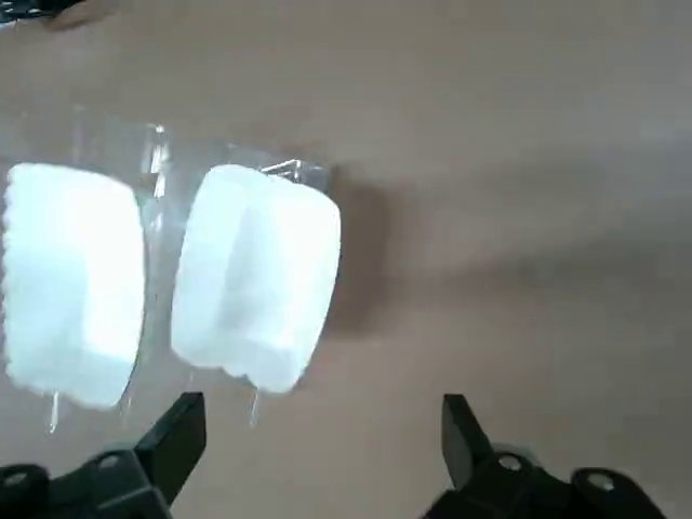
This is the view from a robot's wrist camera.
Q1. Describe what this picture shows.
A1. Two bright white, rounded rectangular shapes with clear plastic around them sit on a brownish surface, with black gripper fingers at the bottom of the view.

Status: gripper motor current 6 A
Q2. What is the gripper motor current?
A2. 6 A

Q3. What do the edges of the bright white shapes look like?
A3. Wavy or scalloped in places

Q4. How far is the point @ (156, 147) from me, looking through this camera, in millimetres? Roughly is fine. Don't use digits.
A4. Four hundred twenty-five millimetres.

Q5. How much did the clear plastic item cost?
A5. Can't tell from the photo

